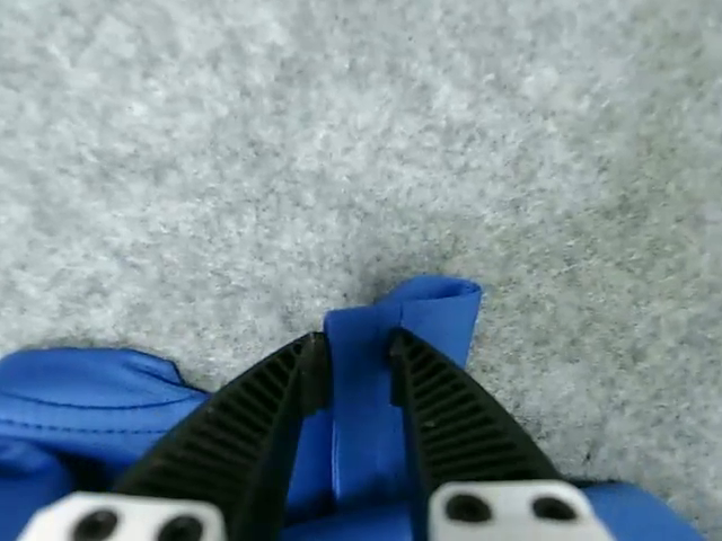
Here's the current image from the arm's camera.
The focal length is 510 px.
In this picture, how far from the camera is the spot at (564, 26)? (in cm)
11.5 cm or so.

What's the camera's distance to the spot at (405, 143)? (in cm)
That's 12.0 cm.

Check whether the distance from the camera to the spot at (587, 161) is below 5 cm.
Nope

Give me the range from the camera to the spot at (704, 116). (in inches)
4.8 in, roughly.

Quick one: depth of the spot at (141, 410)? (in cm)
It's roughly 14.3 cm from the lens.

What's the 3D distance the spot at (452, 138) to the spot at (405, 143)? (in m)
roughly 0.011 m

